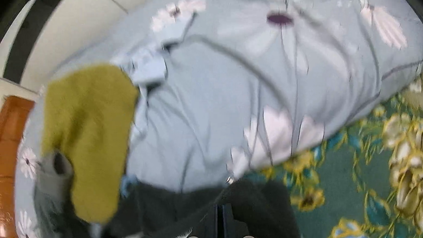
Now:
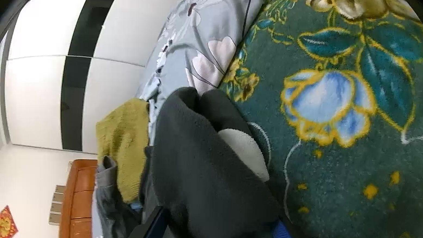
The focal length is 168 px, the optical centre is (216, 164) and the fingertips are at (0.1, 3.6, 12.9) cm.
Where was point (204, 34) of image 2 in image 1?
[304, 98]
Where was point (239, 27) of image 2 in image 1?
[338, 125]
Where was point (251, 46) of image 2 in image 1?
[331, 155]
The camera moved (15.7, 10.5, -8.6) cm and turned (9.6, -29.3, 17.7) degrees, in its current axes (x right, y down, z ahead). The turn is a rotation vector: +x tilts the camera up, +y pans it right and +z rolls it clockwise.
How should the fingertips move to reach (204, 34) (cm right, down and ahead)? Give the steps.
In image 1: (304, 98)
Lens distortion: too large to triangulate
Estimated depth ≈ 19.0 cm
Right of the camera ≈ -1.8 cm
Down from the camera ≈ -19.0 cm
From the fingertips = (right, down, depth) - fingertips = (-1.8, -19.0, 19.0) - (0.1, 3.6, 12.9) = (-1.9, -22.6, 6.1) cm
Between the fingers? no
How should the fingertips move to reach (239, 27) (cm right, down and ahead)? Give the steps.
In image 1: (338, 125)
Lens distortion: too large to triangulate
Estimated depth ≈ 16.6 cm
Right of the camera ≈ 3.1 cm
Down from the camera ≈ -18.4 cm
From the fingertips = (right, down, depth) - fingertips = (3.1, -18.4, 16.6) - (0.1, 3.6, 12.9) = (3.0, -22.0, 3.7) cm
Between the fingers? no
